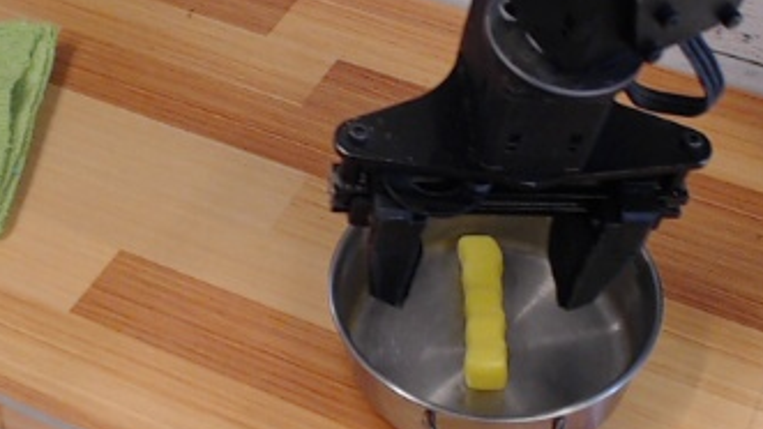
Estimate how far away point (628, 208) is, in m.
0.383
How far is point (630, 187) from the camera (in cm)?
38.6
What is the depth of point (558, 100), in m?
0.329
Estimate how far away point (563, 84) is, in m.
0.326
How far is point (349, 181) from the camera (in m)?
0.377
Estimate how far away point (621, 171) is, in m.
0.373
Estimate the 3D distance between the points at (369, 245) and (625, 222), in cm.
7.0
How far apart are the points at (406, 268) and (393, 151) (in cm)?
4.3
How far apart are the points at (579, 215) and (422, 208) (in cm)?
4.9
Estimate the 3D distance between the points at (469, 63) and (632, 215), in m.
0.061
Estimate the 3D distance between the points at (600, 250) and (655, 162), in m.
0.033
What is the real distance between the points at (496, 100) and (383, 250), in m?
0.059
